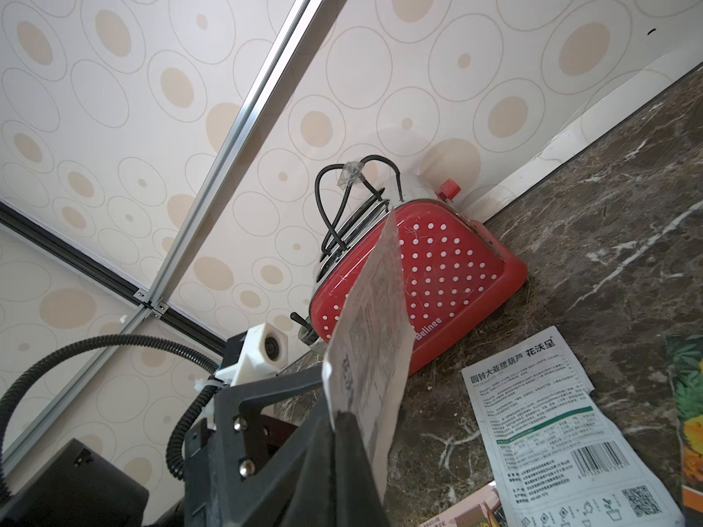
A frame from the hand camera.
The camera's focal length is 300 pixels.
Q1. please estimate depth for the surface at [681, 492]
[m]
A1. 0.205

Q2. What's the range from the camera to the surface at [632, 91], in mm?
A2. 441

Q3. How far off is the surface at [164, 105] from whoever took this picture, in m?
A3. 0.520

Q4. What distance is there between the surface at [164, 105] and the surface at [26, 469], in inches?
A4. 26.6

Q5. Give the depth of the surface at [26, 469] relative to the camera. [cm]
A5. 51.2

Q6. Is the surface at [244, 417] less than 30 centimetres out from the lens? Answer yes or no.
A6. Yes

